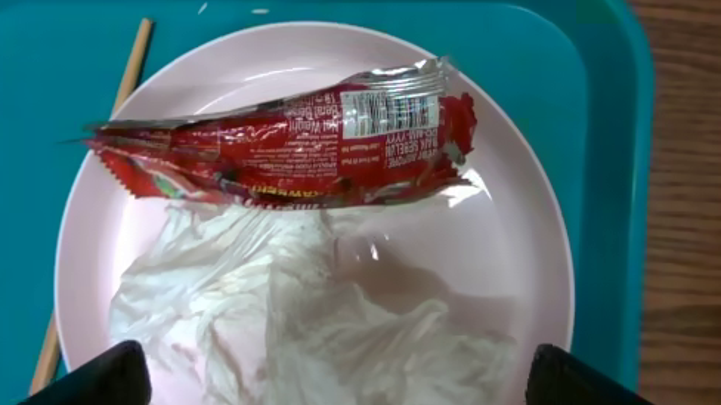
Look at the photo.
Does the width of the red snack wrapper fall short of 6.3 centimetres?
yes
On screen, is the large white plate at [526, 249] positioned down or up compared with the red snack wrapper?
down
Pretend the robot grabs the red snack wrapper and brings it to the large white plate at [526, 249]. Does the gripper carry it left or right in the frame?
right
